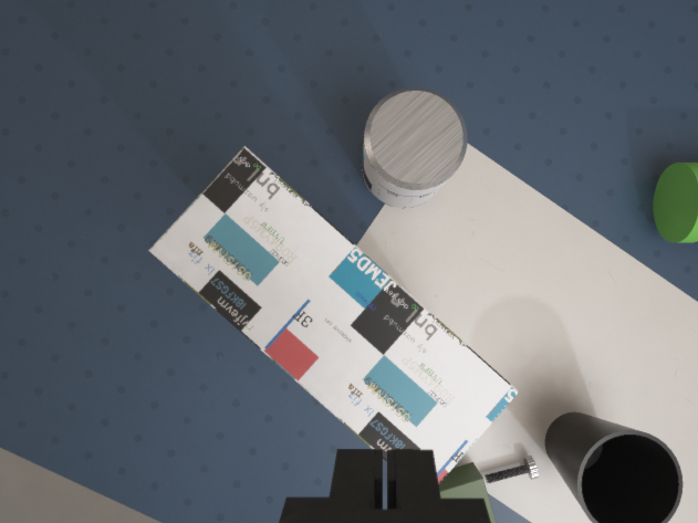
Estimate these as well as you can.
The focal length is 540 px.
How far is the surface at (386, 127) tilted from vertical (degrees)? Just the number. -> 90
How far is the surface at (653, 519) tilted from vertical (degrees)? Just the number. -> 7
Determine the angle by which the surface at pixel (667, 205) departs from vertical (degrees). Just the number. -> 0
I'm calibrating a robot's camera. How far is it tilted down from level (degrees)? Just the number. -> 88
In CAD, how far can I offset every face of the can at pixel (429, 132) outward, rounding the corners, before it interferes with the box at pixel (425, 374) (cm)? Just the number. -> 5.4
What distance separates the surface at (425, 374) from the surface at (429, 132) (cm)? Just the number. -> 19.9
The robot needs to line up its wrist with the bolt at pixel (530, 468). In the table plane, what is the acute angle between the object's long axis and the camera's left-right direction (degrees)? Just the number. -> 14
